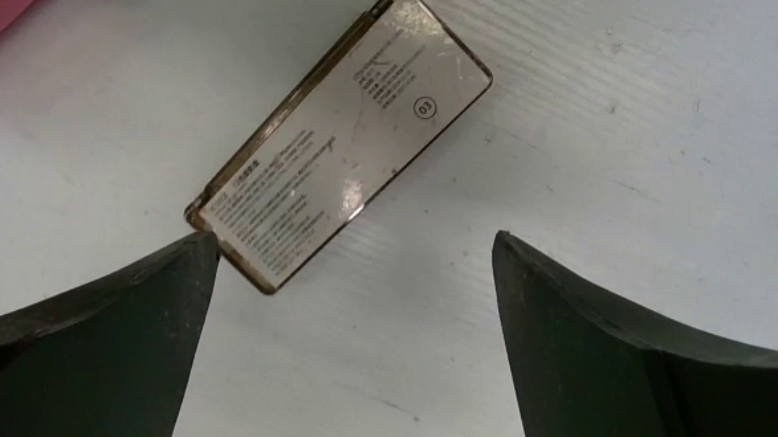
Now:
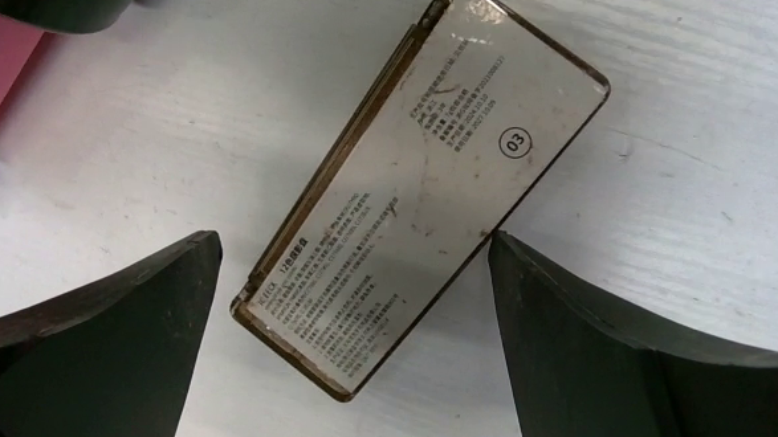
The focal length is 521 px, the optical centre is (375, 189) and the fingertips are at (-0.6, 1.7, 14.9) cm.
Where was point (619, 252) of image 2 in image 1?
[480, 208]
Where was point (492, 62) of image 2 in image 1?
[417, 48]
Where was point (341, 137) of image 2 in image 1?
[297, 87]
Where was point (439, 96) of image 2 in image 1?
[376, 66]
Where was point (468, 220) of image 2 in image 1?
[384, 160]
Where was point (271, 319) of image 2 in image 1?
[218, 224]
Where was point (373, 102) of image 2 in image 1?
[326, 64]
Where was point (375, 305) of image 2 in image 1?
[305, 218]
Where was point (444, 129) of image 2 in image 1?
[377, 90]
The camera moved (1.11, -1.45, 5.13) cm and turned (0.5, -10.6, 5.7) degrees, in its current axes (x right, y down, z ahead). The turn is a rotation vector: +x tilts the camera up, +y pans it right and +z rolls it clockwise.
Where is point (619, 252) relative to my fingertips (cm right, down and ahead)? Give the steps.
In image 1: (480, 208)
Lens distortion: small
Without the rotation = (480, 208) rotated by (-0.5, 10.6, -5.7) degrees = (587, 198)
Disparity in y = 198 - 252 = -54 px
Pixels from centre = 198 - 189 = 9 px
Depth = (focal length * move down - pixels from centre * move ahead) / disparity = (521 * (-1.45) - 9 * 5.13) / (-54) = (-755.45 - 46.17) / (-54) = -801.62 / (-54) = 14.8 cm
Right of the camera = (x - centre x) * depth / focal length = (619 - 375) * 14.8 / 521 = 6.9 cm
Down from the camera = (y - centre y) * depth / focal length = (252 - 189) * 14.8 / 521 = 1.8 cm
Offset = (right, down, depth) - fingertips = (6.9, 1.8, 14.8) - (-0.6, 1.7, 14.9) = (7.5, 0.1, -0.1) cm
Is that point where the fingertips would close? no
